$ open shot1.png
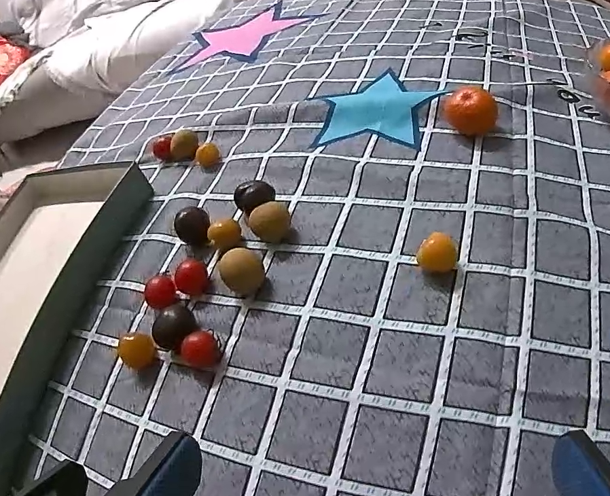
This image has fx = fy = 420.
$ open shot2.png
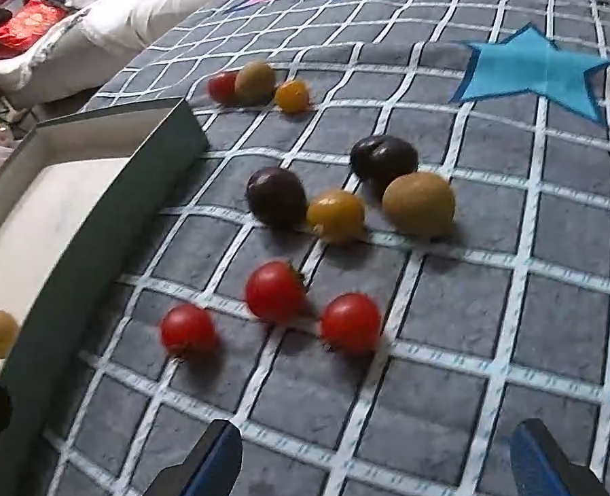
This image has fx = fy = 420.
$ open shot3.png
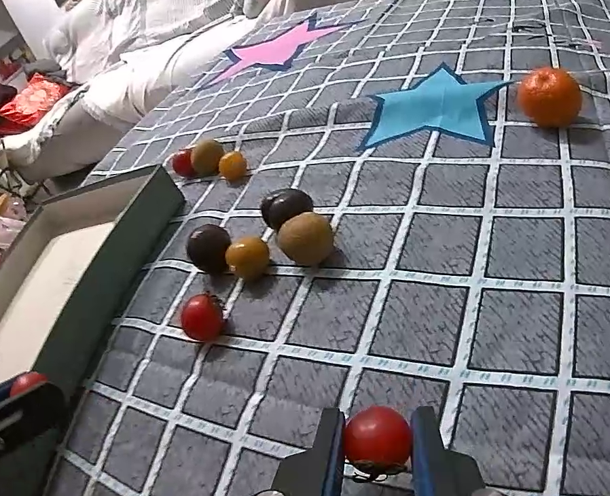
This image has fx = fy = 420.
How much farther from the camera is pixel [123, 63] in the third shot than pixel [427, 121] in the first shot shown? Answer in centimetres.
143.8
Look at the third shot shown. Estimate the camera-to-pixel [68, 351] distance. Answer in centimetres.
21.0
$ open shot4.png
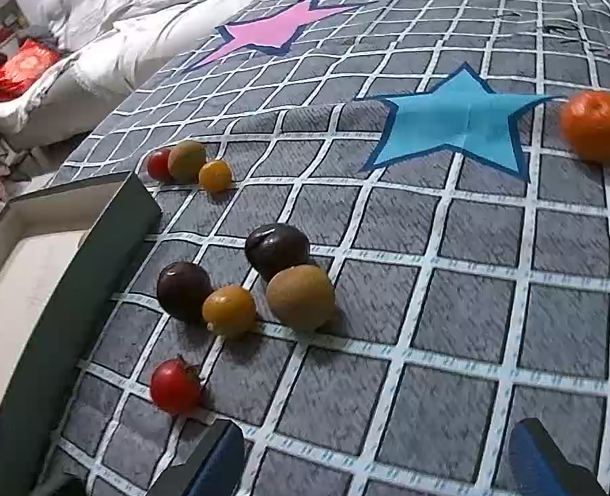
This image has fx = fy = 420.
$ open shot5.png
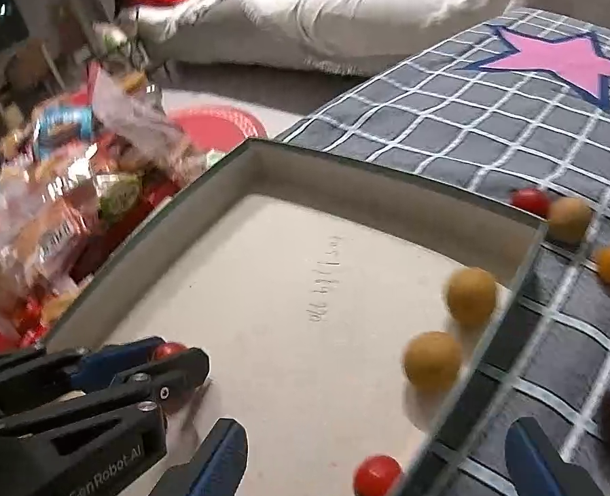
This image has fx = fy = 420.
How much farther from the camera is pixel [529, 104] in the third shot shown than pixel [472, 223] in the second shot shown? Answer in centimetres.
5.5
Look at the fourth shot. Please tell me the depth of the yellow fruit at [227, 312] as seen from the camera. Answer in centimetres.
16.6
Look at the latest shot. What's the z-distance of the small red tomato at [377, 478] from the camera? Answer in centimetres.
13.1
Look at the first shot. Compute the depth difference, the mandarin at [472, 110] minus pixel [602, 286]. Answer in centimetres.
8.3
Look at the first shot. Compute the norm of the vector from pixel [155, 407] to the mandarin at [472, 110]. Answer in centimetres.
28.5
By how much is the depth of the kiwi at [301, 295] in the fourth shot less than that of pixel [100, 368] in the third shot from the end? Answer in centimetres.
6.6
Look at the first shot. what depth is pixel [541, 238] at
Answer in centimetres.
21.8
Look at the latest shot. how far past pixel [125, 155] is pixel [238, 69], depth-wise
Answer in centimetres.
121.3
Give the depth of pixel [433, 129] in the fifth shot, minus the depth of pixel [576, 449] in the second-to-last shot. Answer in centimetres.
20.5
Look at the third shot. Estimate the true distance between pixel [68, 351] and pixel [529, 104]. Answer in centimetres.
30.2
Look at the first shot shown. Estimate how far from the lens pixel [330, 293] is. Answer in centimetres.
23.3
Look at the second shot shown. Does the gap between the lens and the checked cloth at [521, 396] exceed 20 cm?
No.
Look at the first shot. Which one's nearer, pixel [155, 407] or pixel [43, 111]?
pixel [155, 407]
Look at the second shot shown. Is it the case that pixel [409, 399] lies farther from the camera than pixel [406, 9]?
No.
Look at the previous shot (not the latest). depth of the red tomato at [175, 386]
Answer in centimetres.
15.1
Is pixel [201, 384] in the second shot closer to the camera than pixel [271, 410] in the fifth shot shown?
Yes.
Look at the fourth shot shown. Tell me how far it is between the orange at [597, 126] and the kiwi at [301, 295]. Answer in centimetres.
15.8
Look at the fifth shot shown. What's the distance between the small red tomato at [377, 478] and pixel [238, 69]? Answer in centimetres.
211.1
